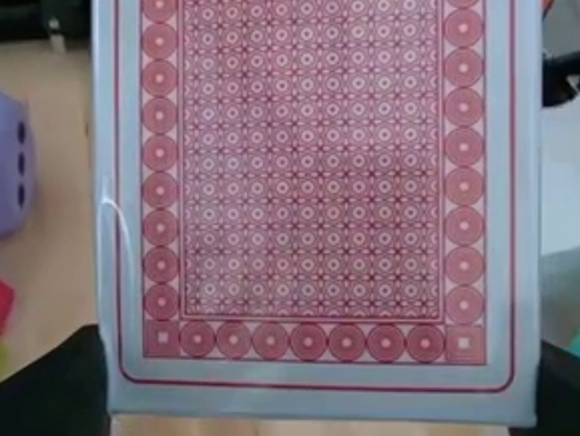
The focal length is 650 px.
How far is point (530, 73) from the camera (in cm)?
9.4
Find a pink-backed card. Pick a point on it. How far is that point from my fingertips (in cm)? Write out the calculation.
Where the fingertips would meet: at (310, 356), depth ≈ 10.9 cm
Pink-backed card: at (318, 33), depth ≈ 9.9 cm
Forward = object depth - fingertip depth = 9.9 - 10.9 = -1.0 cm
Right of the fingertips ≈ 0.0 cm
Down from the fingertips ≈ -5.1 cm
Distance = sqrt(forward^2 + right^2 + down^2) = sqrt((-1.0)^2 + 0.0^2 + (-5.1)^2) = 5.2 cm
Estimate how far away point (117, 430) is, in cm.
37.9
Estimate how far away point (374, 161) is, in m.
0.099
